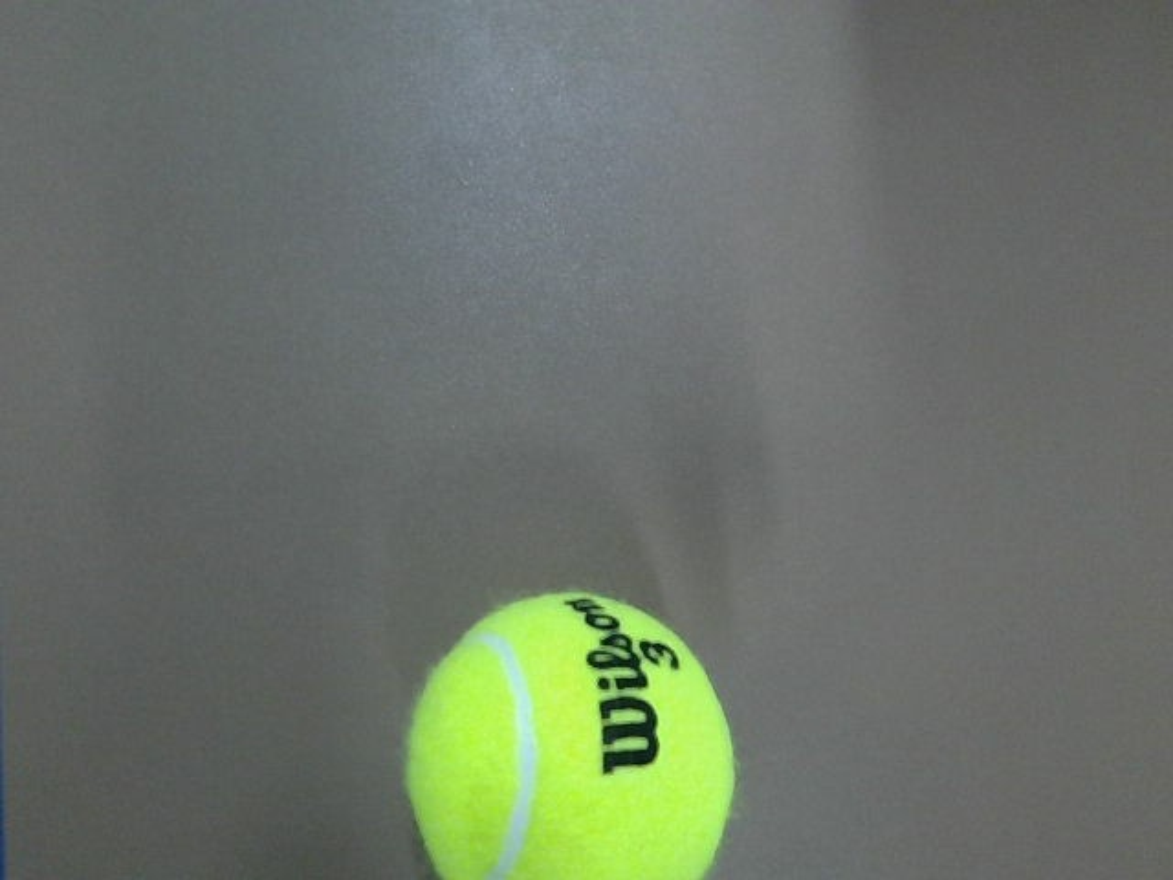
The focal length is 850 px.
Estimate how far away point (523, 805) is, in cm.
15.2
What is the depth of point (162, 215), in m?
0.220
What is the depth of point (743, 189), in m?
0.240
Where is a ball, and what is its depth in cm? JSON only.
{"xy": [572, 747], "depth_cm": 15.5}
